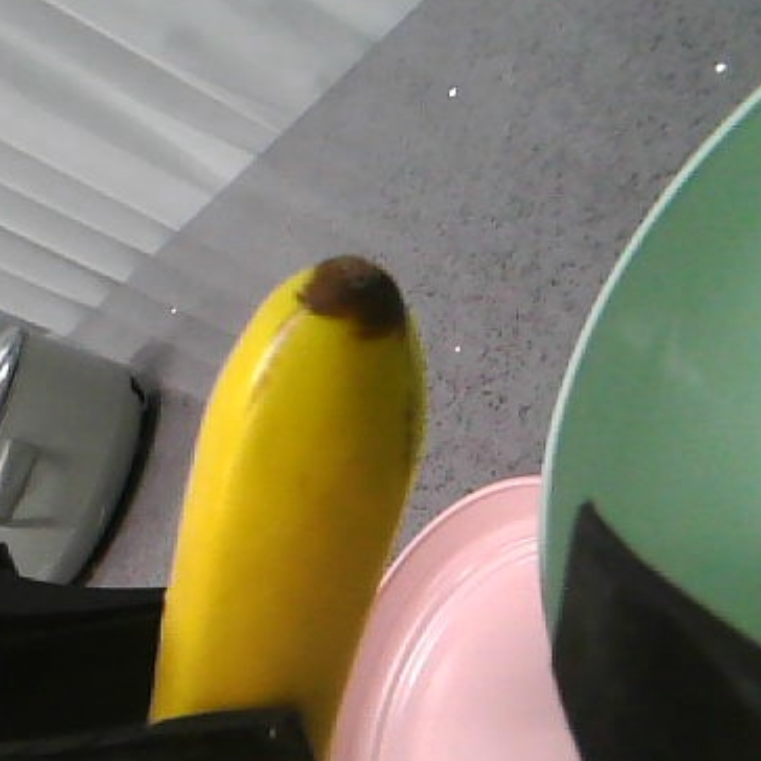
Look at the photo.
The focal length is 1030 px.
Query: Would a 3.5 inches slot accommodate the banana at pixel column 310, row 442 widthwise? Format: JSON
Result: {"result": true}
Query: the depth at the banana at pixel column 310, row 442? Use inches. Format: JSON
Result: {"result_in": 6.2}
